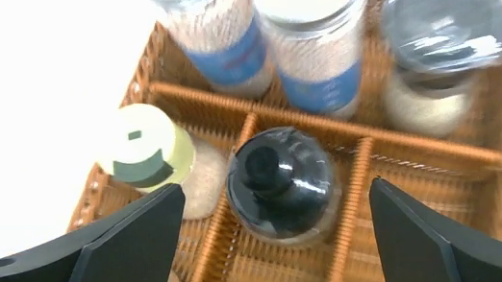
L/R of the yellow-cap bottle at (145, 155) w.r.t. gripper: left
end effector tip to the dark-lid bottle at (445, 23) distance: 4.7 inches
measured fingertip distance to the black-cap bottle at (282, 182): 0.8 inches
fingertip advance needed to reach the yellow-cap bottle at (145, 155): 2.0 inches
